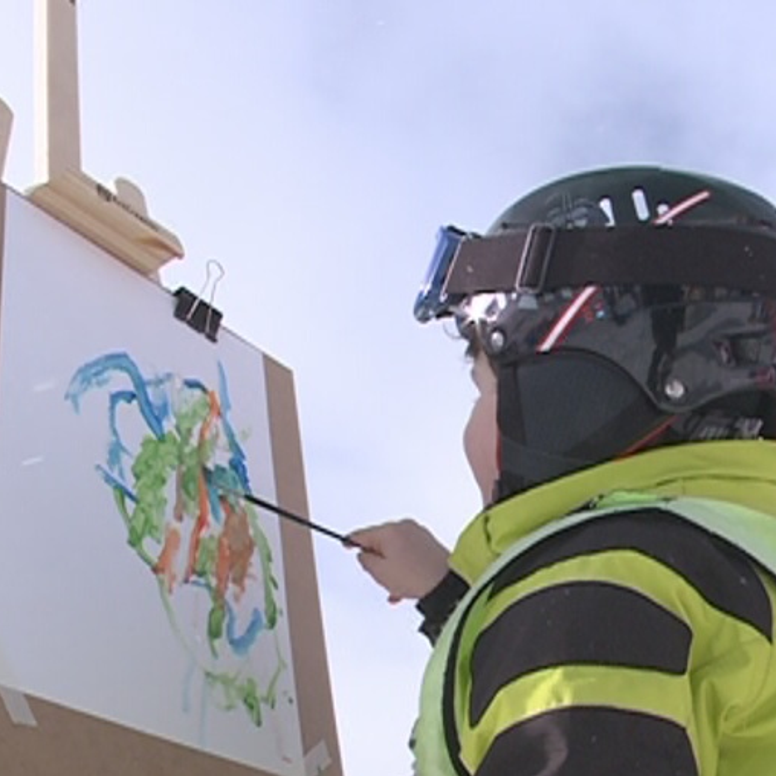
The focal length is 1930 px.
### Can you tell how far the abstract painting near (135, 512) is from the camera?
1.47 metres

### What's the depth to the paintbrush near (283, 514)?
1.40 metres

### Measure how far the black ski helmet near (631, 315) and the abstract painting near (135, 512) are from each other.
0.46 metres

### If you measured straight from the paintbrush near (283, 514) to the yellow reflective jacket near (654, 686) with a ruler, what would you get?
0.45 metres

